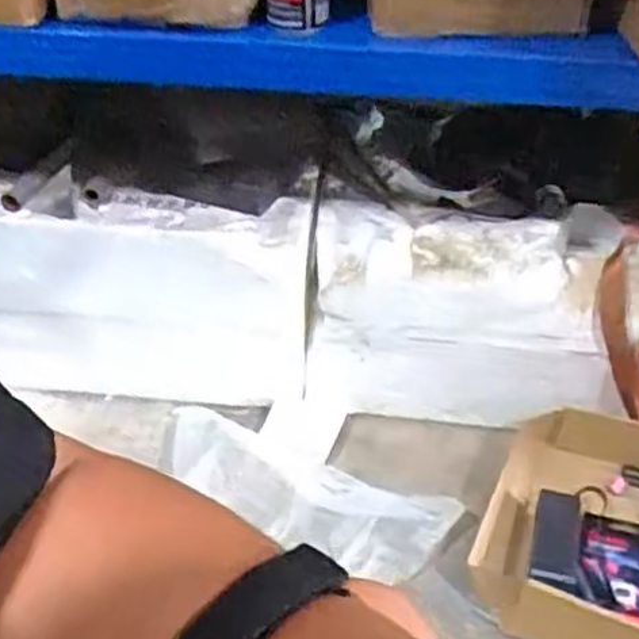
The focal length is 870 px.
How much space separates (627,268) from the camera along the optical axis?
3.475 ft

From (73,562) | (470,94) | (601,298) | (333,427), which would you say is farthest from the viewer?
(333,427)

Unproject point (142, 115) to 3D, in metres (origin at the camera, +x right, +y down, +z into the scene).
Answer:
(-0.232, -0.268, 1.135)

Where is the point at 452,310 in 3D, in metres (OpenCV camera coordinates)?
(0.165, -0.011, 1.084)

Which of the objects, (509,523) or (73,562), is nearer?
(73,562)

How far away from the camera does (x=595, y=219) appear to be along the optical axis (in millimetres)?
1070

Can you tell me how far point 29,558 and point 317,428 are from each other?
87.4 centimetres

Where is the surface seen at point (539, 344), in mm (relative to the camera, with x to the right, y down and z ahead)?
(274, 31, 1093)

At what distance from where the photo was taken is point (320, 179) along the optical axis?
115.1 cm

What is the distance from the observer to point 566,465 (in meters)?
1.156

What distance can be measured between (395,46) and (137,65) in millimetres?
269

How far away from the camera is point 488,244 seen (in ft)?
3.461

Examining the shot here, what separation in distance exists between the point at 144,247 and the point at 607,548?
656 mm

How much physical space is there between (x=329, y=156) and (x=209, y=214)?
0.658ft

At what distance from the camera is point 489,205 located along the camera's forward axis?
1079 millimetres

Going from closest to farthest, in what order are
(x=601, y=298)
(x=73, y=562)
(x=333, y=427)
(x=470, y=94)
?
1. (x=73, y=562)
2. (x=470, y=94)
3. (x=601, y=298)
4. (x=333, y=427)

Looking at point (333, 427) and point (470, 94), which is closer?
point (470, 94)

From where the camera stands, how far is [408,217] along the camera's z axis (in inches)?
42.71

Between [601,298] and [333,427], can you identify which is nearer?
[601,298]

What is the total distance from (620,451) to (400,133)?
516 millimetres

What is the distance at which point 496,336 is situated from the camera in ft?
3.589

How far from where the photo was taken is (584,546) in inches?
40.99

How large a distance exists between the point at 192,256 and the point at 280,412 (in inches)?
9.78
